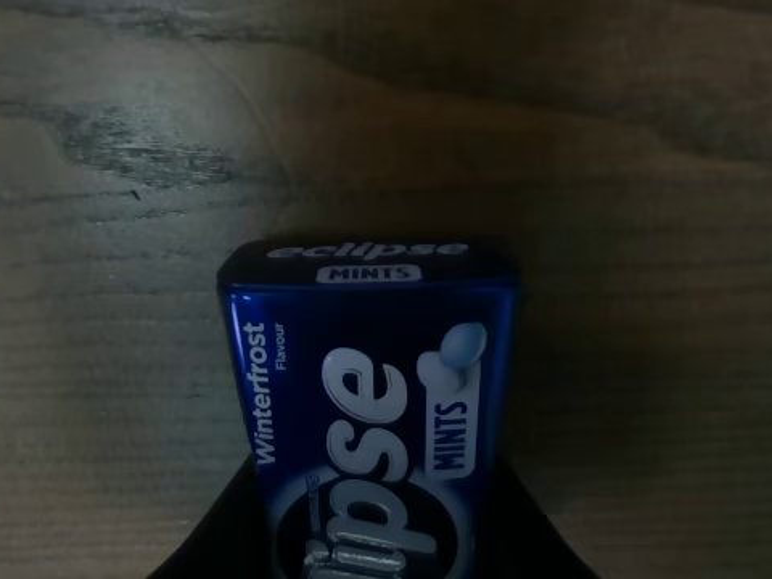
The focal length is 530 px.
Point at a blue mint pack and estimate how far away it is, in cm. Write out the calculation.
Pixel: (372, 322)
Edges: (243, 410), (500, 410)
Apparent size = 500 - 243 = 257 px
Actual size ~ 3.7 cm
Distance from the camera = focal length * actual size / apparent size = 530 * 3.7 / 257 = 7.6 cm
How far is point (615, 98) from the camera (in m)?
0.081
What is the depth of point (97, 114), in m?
0.081
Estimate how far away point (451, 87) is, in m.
0.080
